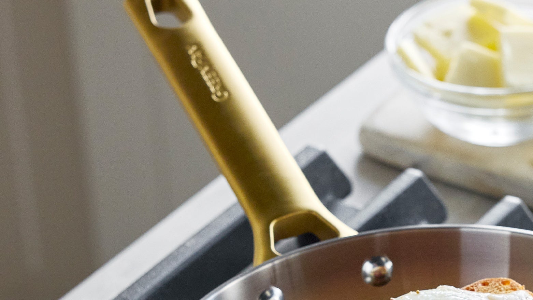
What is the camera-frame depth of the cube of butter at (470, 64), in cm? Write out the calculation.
Edge pixels: (444, 76), (502, 76)
Physical span across the line of sight ~ 2.7 cm
Span in pixels = 502 - 444 = 58 px
Focal length ~ 2820 px
Depth = focal length * physical span / span in pixels = 2820 * 2.7 / 58 = 131.3 cm
